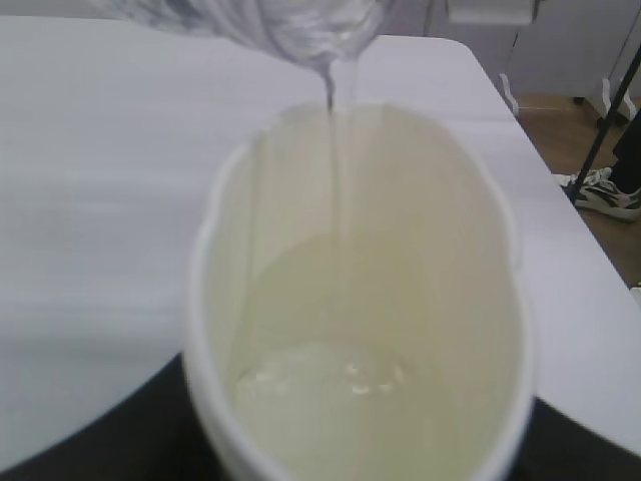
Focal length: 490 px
**In terms of distance to the camera, which is greater: pixel <82, 46> or pixel <589, 247>?
A: pixel <82, 46>
B: pixel <589, 247>**
A

**I need the actual distance from pixel <534, 124> to pixel <589, 247>, not the on-screen one.
A: 109.4 cm
B: 62.6 cm
C: 191.2 cm
D: 334.2 cm**
C

**Tell me which of pixel <613, 269> and pixel <28, 50> is more distant from the lens.
A: pixel <28, 50>
B: pixel <613, 269>**
A

**Is distance camera to pixel <534, 124> smaller than 400 cm?
A: No
B: Yes**
B

